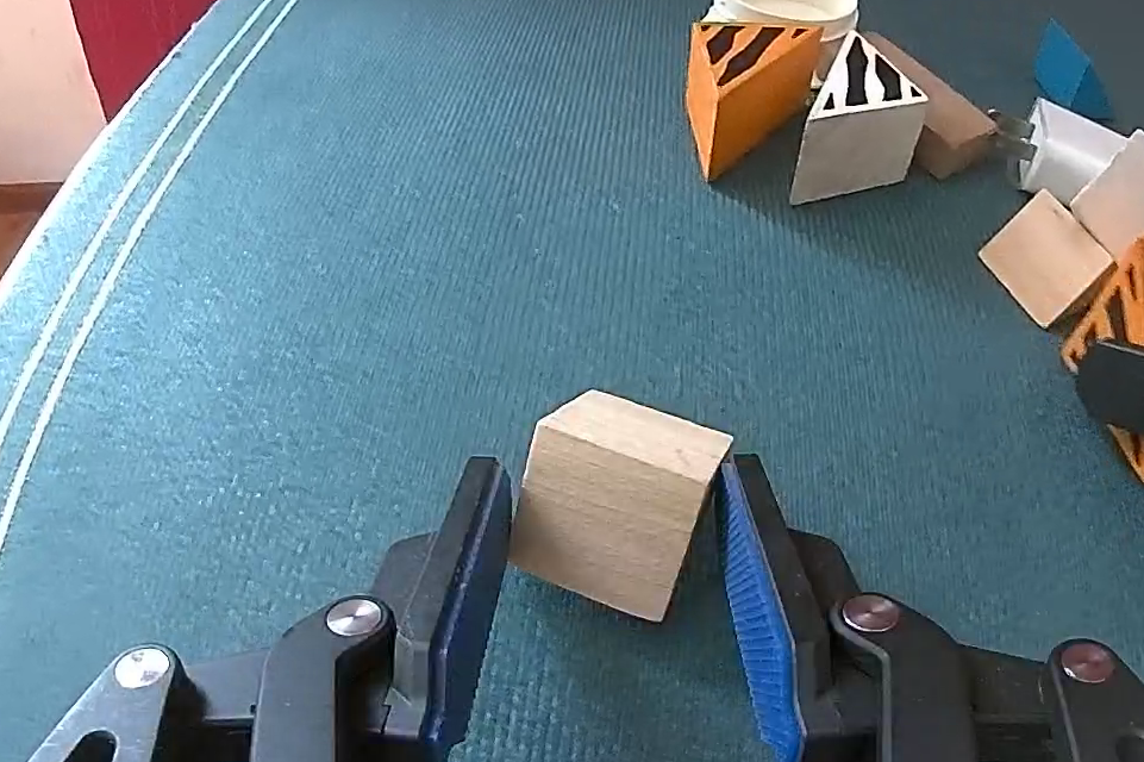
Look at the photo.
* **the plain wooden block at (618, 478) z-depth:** 114 mm
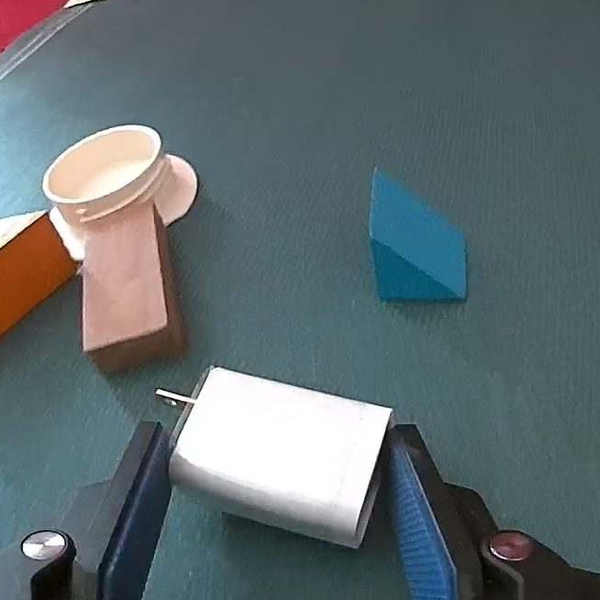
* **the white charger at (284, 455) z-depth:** 113 mm
